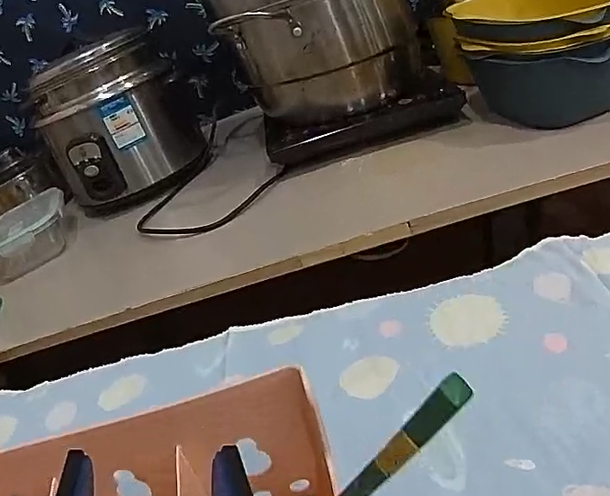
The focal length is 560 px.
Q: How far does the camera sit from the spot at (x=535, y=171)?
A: Estimated at 56.1cm.
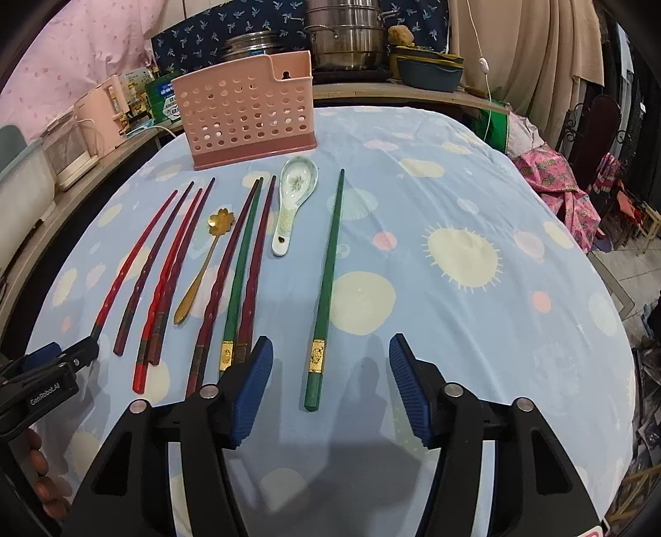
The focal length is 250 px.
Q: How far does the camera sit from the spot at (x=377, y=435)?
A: Estimated at 10.9cm.
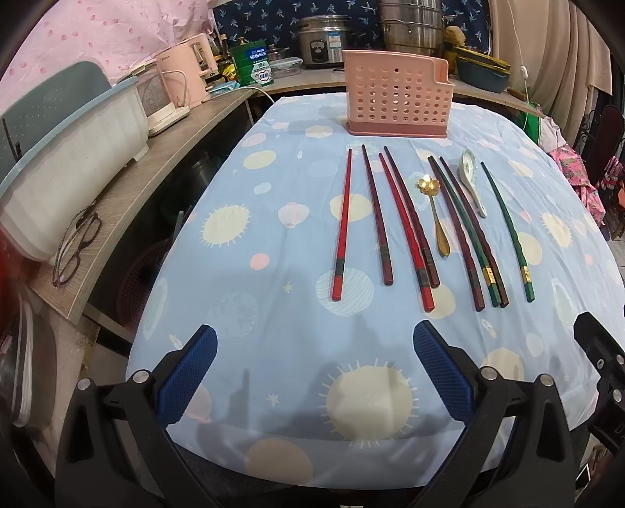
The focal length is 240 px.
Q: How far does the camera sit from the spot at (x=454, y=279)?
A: Estimated at 18.9cm.
